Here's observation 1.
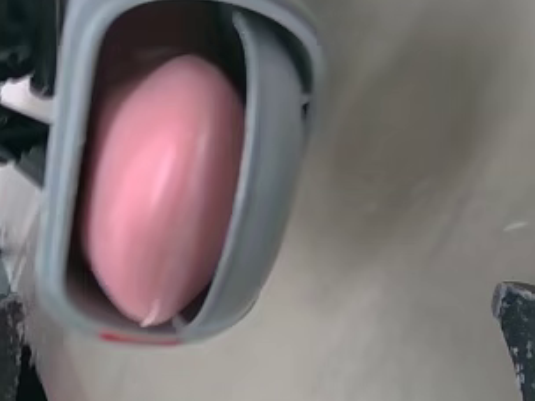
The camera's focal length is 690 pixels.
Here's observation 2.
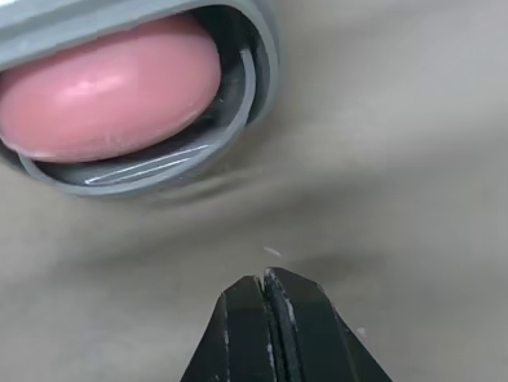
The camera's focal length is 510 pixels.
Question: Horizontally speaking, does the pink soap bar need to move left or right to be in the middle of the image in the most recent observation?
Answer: right

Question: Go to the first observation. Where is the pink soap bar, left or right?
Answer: left

